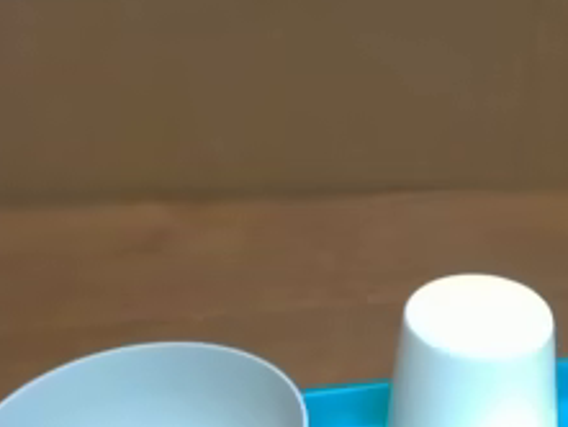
ok so point (304, 284) and point (237, 163), which one is further away from the camera in this shot
=> point (237, 163)
Is point (409, 83) at less than 400 mm from the camera?
=> no
What's the spatial distance between point (237, 163) and point (147, 176), in mm? Digits only.
=> 63
For point (29, 137) and point (145, 286), which is farther from the camera?
=> point (29, 137)
Is point (122, 147) more distant from the camera than 500 mm?
=> yes
Estimate depth: point (147, 176). [mm] Digits only.
=> 622
distance point (122, 147) and point (29, 137)
[mm] Digits only.
=> 59
